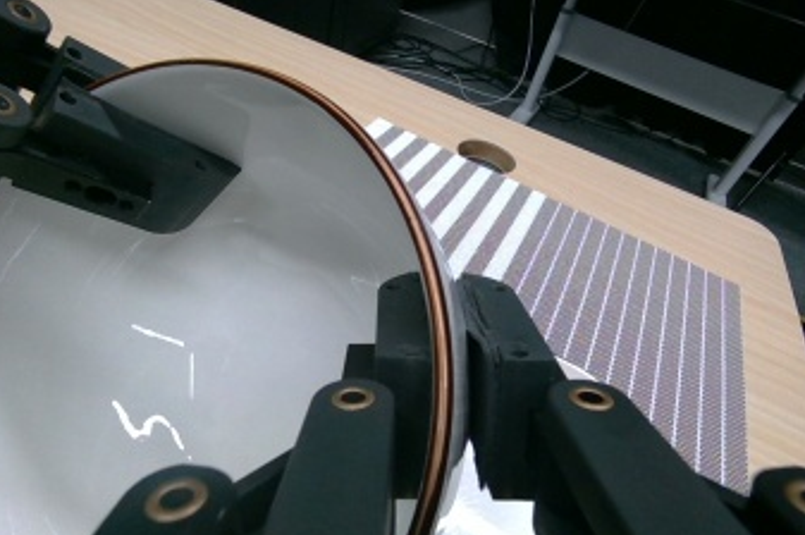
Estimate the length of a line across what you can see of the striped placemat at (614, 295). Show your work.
Actual span: about 28.2 cm
Opposite edges: (421, 138), (744, 400)
Span in pixels = sqrt((744 - 421)^2 + (400 - 138)^2) = 416 px
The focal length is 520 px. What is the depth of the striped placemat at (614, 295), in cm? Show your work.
Depth = focal length * actual span / span in pixels = 520 * 28.2 / 416 = 35.2 cm
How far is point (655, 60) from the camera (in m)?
1.700
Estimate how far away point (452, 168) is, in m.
0.398
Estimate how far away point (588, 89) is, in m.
2.083
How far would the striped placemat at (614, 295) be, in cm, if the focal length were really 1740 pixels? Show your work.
Depth = focal length * actual span / span in pixels = 1740 * 28.2 / 416 = 118.0 cm
